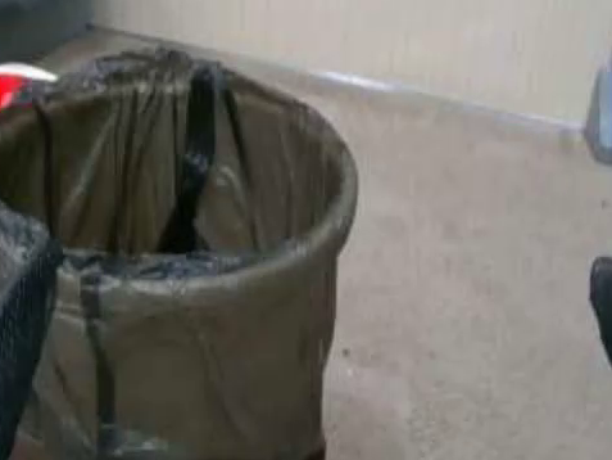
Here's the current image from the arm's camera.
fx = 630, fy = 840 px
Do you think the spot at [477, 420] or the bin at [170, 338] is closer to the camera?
The bin at [170, 338].
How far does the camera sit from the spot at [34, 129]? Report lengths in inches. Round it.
17 inches.
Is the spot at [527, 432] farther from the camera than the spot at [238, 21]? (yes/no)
No.
